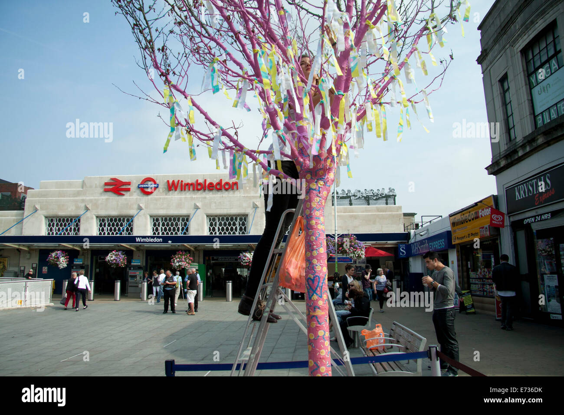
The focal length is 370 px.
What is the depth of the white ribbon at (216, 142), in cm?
289.1
